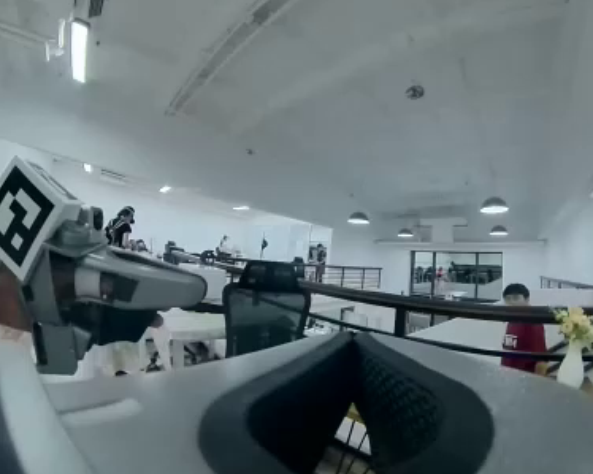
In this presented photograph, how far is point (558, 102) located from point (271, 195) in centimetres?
551.8

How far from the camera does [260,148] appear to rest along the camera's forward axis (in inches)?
185.16

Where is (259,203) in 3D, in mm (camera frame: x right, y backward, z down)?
(-859, -5514, -751)

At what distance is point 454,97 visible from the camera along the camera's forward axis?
242.8 cm

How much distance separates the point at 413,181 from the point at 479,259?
115.98 inches

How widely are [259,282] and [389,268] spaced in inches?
216.28

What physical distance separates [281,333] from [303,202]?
15.033 feet

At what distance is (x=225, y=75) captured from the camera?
3.016 meters

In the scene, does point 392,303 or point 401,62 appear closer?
point 392,303

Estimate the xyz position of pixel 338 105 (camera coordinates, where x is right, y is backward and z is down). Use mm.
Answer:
(567, -3236, -1975)

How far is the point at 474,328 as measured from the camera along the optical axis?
202.1cm

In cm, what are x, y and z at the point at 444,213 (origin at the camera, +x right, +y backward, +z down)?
(386.9, -545.6, -59.5)

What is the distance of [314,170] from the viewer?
526.5 centimetres

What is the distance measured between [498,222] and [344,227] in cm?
422.4

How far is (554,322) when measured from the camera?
632mm

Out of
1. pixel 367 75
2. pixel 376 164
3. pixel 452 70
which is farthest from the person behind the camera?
pixel 376 164

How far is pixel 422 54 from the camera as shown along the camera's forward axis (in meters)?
2.016

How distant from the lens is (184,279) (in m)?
0.205

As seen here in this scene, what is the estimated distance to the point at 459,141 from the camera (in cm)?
319.6

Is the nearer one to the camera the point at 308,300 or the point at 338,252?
the point at 308,300

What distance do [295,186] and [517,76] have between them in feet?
15.143

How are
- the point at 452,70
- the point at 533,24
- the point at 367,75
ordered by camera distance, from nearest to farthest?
the point at 533,24 < the point at 452,70 < the point at 367,75

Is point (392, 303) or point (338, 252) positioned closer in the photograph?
point (392, 303)
